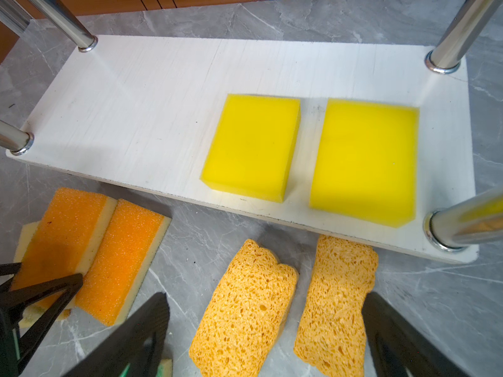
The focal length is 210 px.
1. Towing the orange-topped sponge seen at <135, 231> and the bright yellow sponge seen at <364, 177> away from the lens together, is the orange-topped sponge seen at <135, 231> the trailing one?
no
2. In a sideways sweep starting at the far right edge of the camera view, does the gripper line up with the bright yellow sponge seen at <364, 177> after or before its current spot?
before
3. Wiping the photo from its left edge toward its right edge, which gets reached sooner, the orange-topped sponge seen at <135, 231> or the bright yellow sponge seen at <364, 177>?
the orange-topped sponge
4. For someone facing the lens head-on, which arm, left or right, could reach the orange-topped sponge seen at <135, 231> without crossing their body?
right
